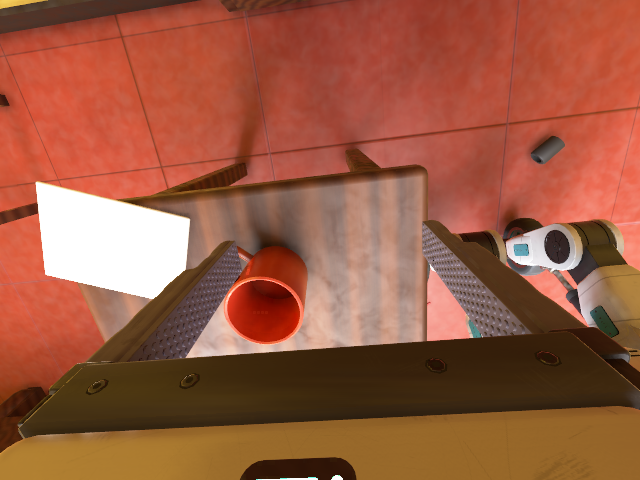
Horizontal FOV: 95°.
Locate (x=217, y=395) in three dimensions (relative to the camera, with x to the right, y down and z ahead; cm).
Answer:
(-2.3, 3.5, 6.7)

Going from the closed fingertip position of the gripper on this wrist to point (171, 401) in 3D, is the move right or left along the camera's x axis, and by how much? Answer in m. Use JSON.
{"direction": "left", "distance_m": 0.039}

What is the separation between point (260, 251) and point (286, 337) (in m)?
0.12

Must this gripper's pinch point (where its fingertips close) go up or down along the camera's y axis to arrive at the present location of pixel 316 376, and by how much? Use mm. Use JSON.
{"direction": "down", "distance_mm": 27}

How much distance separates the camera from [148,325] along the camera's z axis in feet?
0.38

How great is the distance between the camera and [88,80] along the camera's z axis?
1.02m

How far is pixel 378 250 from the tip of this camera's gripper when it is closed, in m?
0.21

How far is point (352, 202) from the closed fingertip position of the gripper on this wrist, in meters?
0.18

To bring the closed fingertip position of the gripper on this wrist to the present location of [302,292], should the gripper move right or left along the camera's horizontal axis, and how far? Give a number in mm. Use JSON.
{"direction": "left", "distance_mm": 26}

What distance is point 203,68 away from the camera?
997mm

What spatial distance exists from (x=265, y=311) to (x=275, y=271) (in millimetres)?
93

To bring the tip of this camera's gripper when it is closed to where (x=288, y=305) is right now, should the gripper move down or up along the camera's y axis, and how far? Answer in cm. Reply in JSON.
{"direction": "down", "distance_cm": 8.5}

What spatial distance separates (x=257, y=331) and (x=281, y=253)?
0.10m

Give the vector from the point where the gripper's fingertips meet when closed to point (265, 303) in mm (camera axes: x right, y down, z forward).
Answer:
(-82, 84, 204)

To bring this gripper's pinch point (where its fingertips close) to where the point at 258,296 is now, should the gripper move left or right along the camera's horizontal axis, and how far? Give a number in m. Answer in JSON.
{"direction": "left", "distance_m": 0.092}

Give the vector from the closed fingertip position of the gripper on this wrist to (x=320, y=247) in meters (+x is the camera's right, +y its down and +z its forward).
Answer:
(-0.005, 0.005, 0.195)

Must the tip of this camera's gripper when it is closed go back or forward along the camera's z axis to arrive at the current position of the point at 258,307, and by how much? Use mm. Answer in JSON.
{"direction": "forward", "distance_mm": 190}

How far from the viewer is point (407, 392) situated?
0.06m

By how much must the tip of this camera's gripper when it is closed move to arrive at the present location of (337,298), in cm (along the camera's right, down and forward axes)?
(2.0, 8.1, 22.3)

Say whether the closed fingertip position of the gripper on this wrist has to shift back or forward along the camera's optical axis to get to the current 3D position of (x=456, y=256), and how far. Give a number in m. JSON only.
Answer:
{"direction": "back", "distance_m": 0.065}
